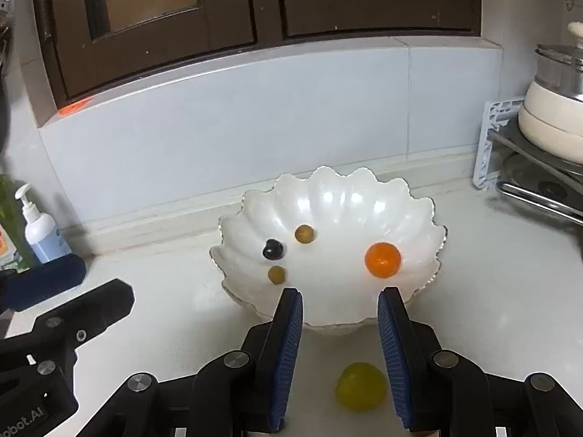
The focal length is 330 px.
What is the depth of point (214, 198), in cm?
50.1
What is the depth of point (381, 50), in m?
0.438
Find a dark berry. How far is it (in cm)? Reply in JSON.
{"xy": [273, 249], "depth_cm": 43.3}
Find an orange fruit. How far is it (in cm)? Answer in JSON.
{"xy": [382, 259], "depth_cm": 39.4}
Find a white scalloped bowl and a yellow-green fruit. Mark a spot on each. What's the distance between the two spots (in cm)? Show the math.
White scalloped bowl: at (336, 195), depth ≈ 50.4 cm
Yellow-green fruit: at (360, 387), depth ≈ 26.1 cm
Difference across the image ≈ 18.0 cm
Depth difference = 50.4 - 26.1 = 24.3 cm
Distance = sqrt(difference across the image^2 + depth difference^2) = sqrt(18.0^2 + 24.3^2) = 30.2 cm
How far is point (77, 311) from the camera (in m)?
0.095
